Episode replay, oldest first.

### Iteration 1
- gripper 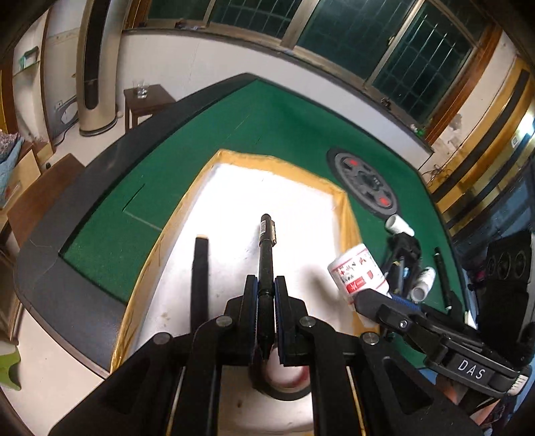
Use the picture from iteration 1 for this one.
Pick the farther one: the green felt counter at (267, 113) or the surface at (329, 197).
The green felt counter at (267, 113).
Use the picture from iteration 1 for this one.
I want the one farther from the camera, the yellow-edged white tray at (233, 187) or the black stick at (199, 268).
The yellow-edged white tray.

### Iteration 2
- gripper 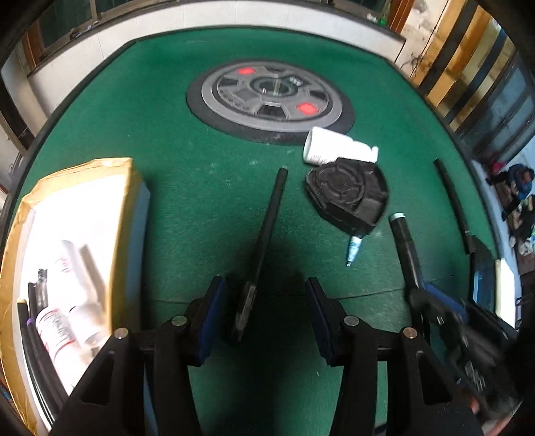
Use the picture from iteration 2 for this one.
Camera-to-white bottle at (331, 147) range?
About 6.2 inches.
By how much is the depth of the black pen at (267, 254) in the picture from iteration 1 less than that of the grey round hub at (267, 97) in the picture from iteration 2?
3.1 inches.
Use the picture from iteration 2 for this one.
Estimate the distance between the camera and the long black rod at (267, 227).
About 5.9 inches.
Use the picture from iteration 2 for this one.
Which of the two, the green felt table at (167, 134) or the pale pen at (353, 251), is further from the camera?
The green felt table.
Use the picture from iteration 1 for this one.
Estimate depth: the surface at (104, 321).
About 4.5 inches.
